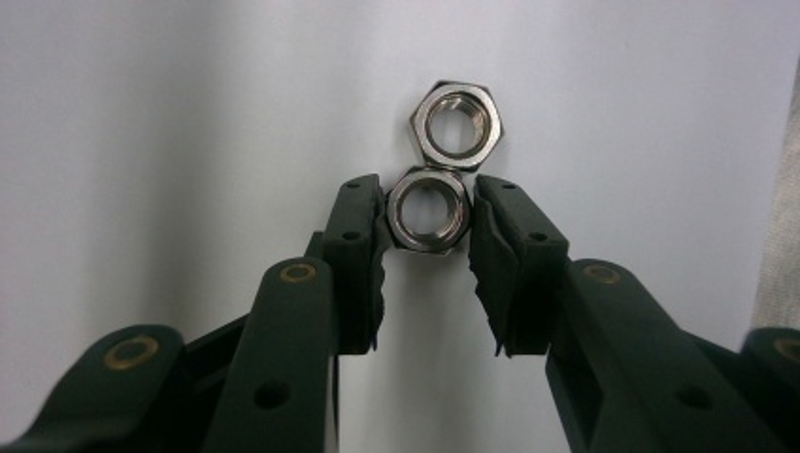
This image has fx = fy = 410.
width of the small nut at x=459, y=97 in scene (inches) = 0.9
